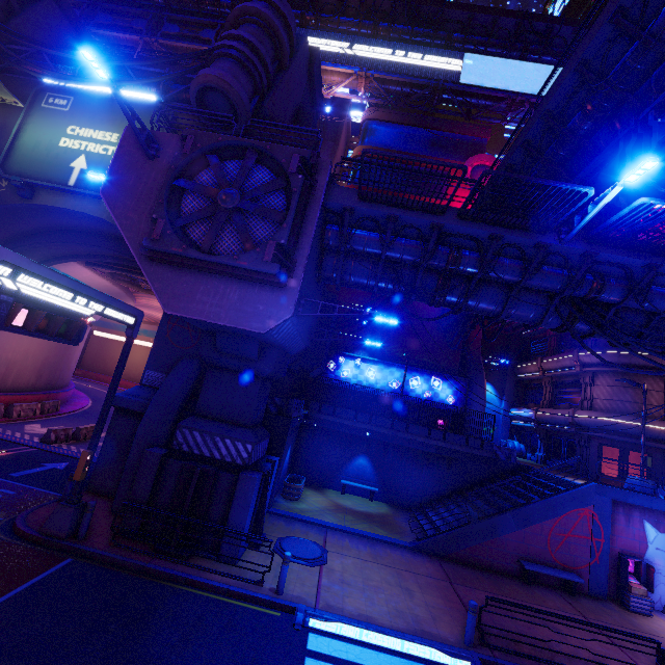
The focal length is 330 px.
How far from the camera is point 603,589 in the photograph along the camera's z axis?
1452 cm

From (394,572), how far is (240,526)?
20.5 feet

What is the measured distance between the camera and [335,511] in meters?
17.5

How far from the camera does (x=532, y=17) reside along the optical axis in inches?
1307

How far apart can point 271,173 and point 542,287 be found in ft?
33.3

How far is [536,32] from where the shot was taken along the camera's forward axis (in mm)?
34219

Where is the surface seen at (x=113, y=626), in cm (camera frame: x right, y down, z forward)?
(-490, 657, 745)

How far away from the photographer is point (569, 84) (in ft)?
39.4

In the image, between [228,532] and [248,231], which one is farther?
[228,532]

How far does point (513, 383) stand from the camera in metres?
34.9

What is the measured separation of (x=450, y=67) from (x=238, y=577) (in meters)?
45.4

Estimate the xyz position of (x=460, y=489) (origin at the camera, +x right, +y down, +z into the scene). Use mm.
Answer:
(8261, 10135, 21406)

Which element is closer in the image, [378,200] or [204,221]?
[204,221]

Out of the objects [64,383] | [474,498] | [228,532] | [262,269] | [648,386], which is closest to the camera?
[262,269]

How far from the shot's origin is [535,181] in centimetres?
877

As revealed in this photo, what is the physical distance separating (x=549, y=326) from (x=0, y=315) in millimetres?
16761

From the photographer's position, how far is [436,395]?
28.9 meters

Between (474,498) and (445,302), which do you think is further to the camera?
(474,498)

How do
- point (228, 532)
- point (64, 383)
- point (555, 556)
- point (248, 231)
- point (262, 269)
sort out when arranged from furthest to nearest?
point (64, 383)
point (555, 556)
point (228, 532)
point (248, 231)
point (262, 269)

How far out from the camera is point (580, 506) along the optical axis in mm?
15211

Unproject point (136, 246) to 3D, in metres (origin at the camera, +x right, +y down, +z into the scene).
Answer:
(-6.24, -2.73, 10.59)

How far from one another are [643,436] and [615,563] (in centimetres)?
627

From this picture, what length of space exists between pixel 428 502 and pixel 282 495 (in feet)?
32.1
